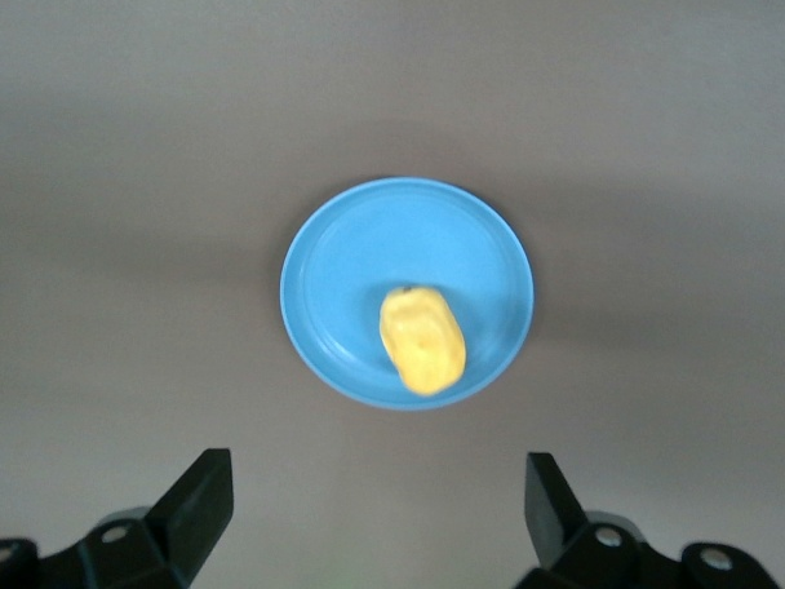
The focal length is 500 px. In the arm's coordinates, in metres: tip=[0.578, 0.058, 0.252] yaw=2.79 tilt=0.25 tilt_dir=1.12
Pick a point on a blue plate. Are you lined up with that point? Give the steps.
Blue plate: at (394, 233)
Spot straight below the gripper: (406, 246)
Offset right in the image: about -0.009 m
Offset up in the image: about 0.010 m
Image right, in the arm's axes = (cos(yaw), sin(yaw)) = (cos(2.79), sin(2.79)) = (-0.939, 0.344)
Image up, in the arm's axes = (-sin(yaw), cos(yaw)) = (-0.344, -0.939)
Move = offset right * image right + offset up * image up = -0.009 * (-0.939, 0.344) + 0.010 * (-0.344, -0.939) = (0.005, -0.012) m
New position = tip + move = (0.578, 0.058) + (0.005, -0.012) = (0.583, 0.046) m
Distance to move = sqrt(0.005^2 + (-0.012)^2) = 0.013 m
Lined up (within 0.02 m)? 0.013 < 0.02, so yes
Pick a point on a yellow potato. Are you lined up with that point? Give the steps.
Yellow potato: at (422, 340)
Spot straight below the gripper: (406, 246)
Offset right in the image: about 0.012 m
Offset up in the image: about -0.059 m
Image right, in the arm's axes = (cos(yaw), sin(yaw)) = (cos(2.79), sin(2.79)) = (-0.939, 0.344)
Image up, in the arm's axes = (-sin(yaw), cos(yaw)) = (-0.344, -0.939)
Move = offset right * image right + offset up * image up = 0.012 * (-0.939, 0.344) + (-0.059) * (-0.344, -0.939) = (0.009, 0.060) m
New position = tip + move = (0.578, 0.058) + (0.009, 0.060) = (0.587, 0.118) m
Distance to move = sqrt(0.009^2 + 0.060^2) = 0.061 m
Lined up (within 0.02 m)? 0.061 >= 0.02, so no
